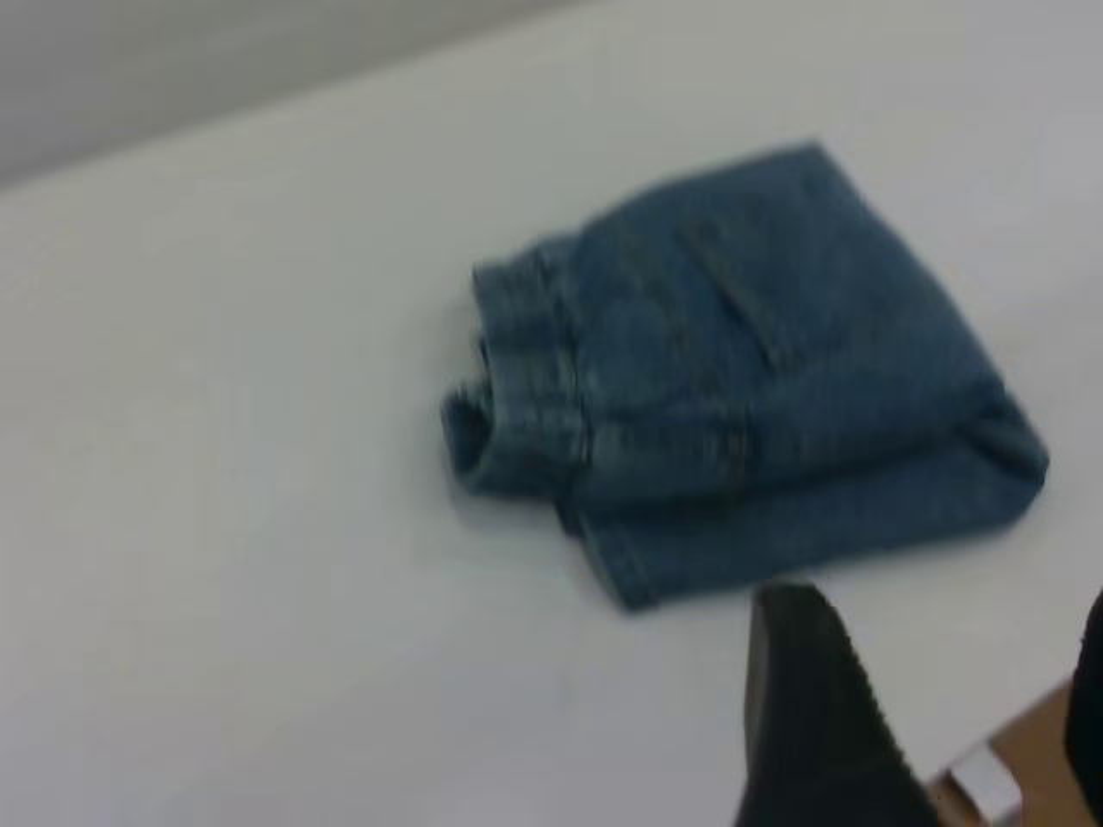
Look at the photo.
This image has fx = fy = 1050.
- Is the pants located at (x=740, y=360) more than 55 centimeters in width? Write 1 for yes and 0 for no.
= 0
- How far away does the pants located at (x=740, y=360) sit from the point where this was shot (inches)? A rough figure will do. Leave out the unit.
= 20
